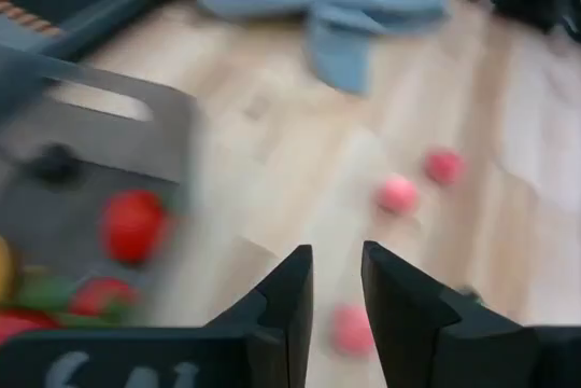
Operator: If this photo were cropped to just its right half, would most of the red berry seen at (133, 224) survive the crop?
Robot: no
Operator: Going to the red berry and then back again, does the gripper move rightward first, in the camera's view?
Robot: no
